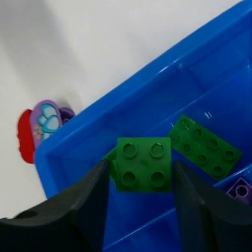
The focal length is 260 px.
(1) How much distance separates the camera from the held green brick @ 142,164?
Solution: 14.3 centimetres
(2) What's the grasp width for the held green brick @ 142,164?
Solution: 3.0 centimetres
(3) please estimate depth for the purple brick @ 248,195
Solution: 19.5 centimetres
